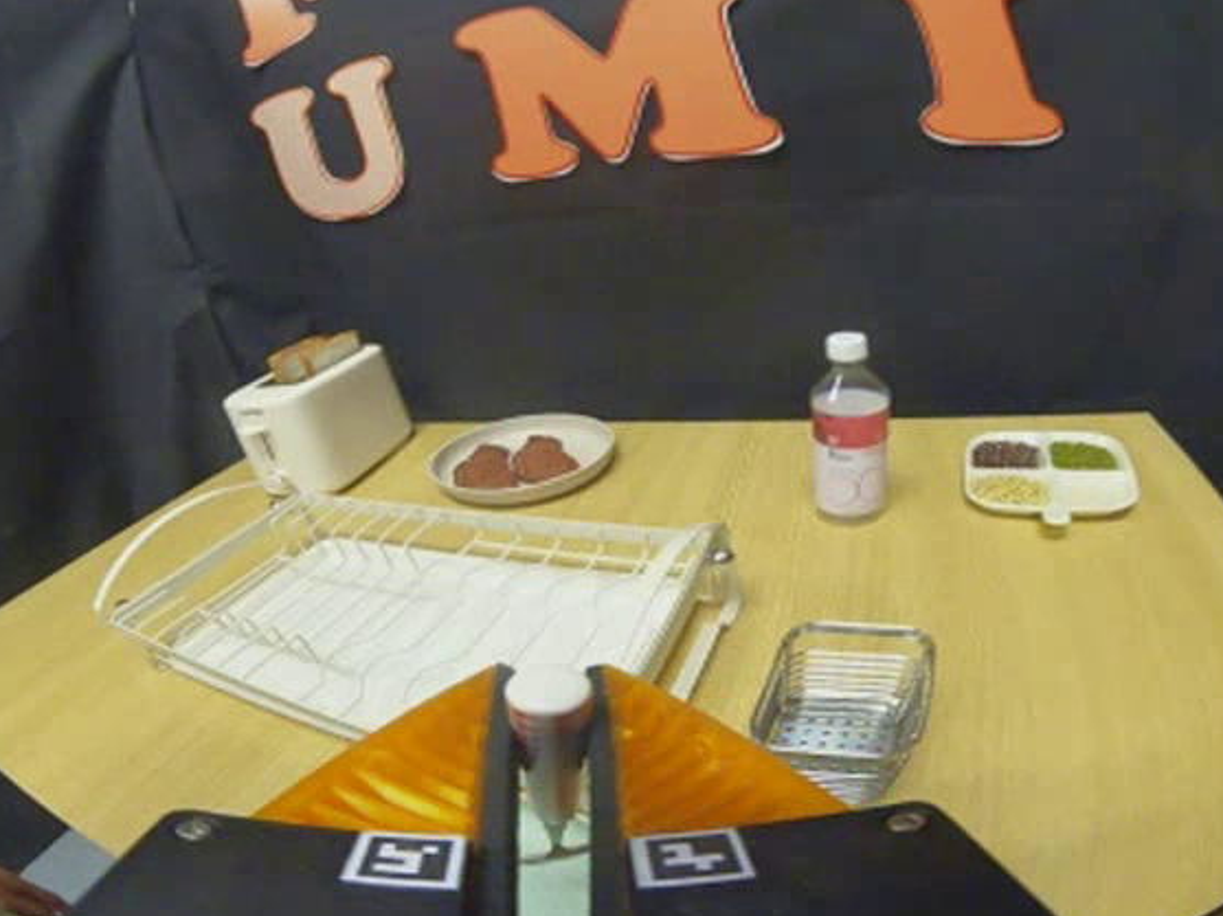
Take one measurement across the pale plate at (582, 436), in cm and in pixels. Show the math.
Actual size ≈ 19.9 cm
Opposite edges: (434, 482), (613, 437)
Apparent size = √((613 − 434)² + (482 − 437)²) = 185 px
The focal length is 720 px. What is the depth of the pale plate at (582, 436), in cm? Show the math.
Depth = focal length × actual size / apparent size = 720 × 19.9 / 185 = 77.4 cm
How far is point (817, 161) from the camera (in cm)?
64.8
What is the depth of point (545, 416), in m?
0.840
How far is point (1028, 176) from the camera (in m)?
0.545
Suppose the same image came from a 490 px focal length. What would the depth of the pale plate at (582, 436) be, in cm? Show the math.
Depth = focal length × actual size / apparent size = 490 × 19.9 / 185 = 52.7 cm
